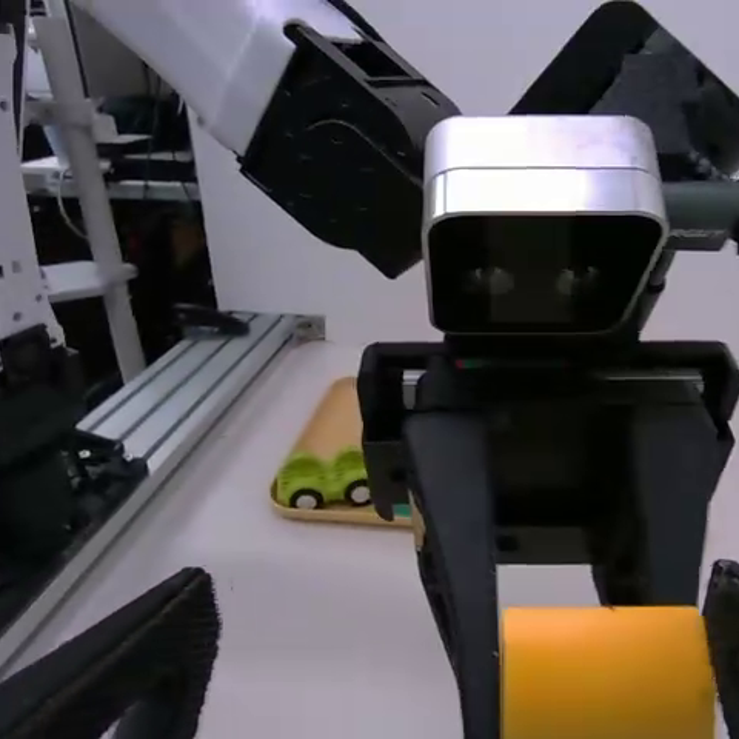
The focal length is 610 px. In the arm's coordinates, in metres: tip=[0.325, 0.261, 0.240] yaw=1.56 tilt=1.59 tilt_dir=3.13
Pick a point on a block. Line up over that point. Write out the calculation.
Block: at (607, 675)
Where the gripper would land: (456, 720)
Offset right in the picture: about 0.021 m
Offset up in the picture: about -0.013 m (measured in the arm's xy plane; from this camera angle, the point appears above the landing spot)
Picture right, in the arm's axes = (cos(yaw), sin(yaw)) = (cos(1.56), sin(1.56)) = (0.011, 1.000)
Picture up, in the arm's axes = (-sin(yaw), cos(yaw)) = (-1.000, 0.011)
Move = offset right * picture right + offset up * picture up = 0.021 * (0.011, 1.000) + (-0.013) * (-1.000, 0.011) = (0.013, 0.021) m
Target = tip + move = (0.325, 0.261) + (0.013, 0.021) = (0.338, 0.282) m
Length of the move = sqrt(0.013^2 + 0.021^2) = 0.025 m
Lined up before moving (within 0.02 m)? 0.025 >= 0.02, so no
